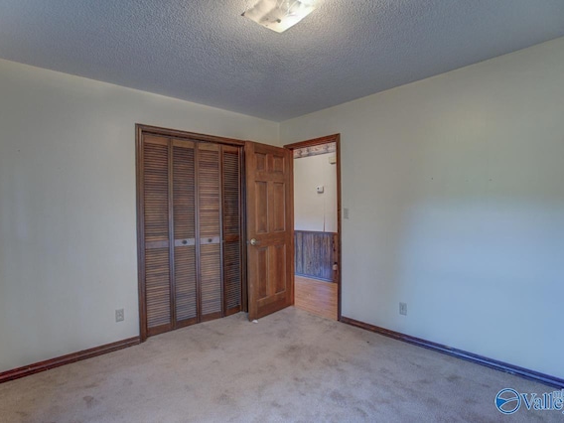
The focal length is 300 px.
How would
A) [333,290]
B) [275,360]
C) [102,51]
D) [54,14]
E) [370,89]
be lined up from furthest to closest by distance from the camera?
[333,290] > [370,89] > [275,360] > [102,51] > [54,14]

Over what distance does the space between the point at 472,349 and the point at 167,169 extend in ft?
10.9

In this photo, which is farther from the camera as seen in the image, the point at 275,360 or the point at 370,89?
the point at 370,89

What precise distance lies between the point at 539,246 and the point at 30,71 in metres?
4.19

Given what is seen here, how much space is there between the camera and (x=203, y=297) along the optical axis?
346cm

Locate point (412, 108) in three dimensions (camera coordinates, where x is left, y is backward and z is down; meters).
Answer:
(-1.25, -2.91, -0.99)

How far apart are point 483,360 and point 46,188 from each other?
389 centimetres

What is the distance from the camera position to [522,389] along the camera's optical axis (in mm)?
2170

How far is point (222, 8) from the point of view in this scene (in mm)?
1721

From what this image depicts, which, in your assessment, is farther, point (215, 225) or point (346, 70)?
point (215, 225)

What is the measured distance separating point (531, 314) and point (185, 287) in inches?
123

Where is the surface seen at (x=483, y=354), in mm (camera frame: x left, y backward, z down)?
(-1663, -2528, 1188)

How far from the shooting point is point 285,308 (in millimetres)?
3958

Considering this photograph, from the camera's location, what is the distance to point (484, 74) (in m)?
2.49

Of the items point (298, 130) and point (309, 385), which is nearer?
point (309, 385)

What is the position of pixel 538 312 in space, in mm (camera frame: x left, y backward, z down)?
(-1913, -2288, 752)

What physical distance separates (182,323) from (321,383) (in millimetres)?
1738

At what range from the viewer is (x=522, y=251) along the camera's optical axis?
235 cm

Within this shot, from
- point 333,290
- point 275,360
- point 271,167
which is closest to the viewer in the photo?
point 275,360

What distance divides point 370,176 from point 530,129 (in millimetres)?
1331

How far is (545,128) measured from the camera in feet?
7.35

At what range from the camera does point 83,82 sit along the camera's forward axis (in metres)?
2.61

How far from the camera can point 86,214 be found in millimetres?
2636
